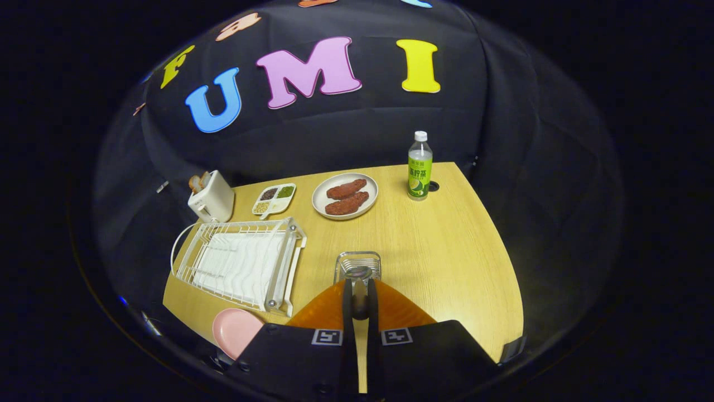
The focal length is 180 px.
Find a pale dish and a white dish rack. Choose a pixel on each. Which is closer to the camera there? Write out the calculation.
Pale dish: pixel (320, 199), depth ~ 55.9 cm
White dish rack: pixel (239, 262), depth ~ 39.9 cm
Compare the depths: 39.9 < 55.9
Answer: white dish rack
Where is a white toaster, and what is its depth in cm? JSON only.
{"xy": [212, 196], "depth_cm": 47.5}
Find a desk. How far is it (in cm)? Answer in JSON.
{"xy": [446, 251], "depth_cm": 36.9}
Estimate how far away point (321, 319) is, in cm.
8.0
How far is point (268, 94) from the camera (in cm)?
48.3
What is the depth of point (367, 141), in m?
0.674
